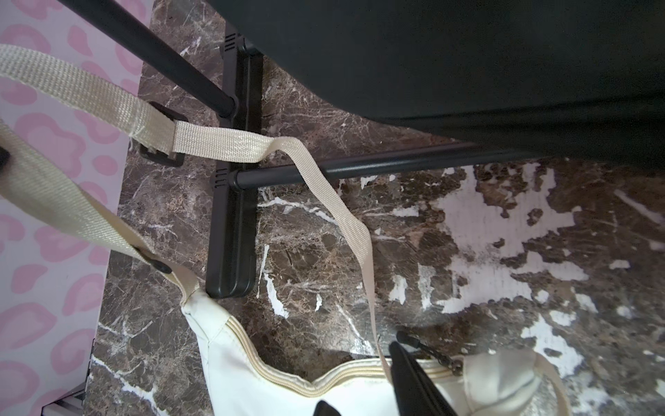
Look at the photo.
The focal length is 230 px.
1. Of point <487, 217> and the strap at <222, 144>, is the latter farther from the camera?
Yes.
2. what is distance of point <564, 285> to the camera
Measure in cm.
16.1 centimeters.
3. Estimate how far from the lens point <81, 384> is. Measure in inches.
13.6 inches.
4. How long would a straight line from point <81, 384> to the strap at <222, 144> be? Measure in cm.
42.8 centimeters.
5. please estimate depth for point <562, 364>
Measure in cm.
15.4 centimeters.
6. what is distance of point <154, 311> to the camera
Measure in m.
0.283 meters.
